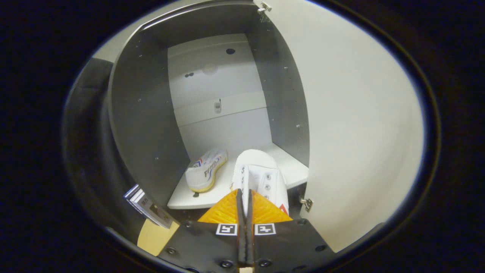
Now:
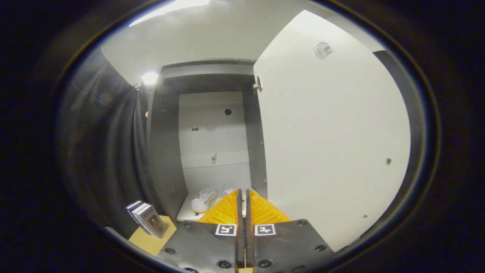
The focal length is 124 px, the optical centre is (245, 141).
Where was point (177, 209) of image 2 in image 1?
[170, 187]
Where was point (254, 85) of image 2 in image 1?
[260, 9]
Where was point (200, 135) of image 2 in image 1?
[196, 80]
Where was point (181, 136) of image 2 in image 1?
[173, 86]
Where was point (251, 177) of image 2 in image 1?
[272, 128]
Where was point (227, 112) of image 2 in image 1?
[229, 51]
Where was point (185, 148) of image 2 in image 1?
[179, 100]
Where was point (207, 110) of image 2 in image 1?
[203, 51]
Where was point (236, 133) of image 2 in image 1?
[244, 72]
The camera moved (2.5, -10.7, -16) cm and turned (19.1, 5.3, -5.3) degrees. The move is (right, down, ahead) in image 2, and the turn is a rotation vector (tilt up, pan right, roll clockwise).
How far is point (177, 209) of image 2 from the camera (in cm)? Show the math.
In image 1: (170, 187)
Lens distortion: too large to triangulate
Depth ≈ 33.1 cm
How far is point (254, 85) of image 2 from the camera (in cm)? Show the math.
In image 1: (260, 9)
Lens distortion: too large to triangulate
Depth ≈ 38.3 cm
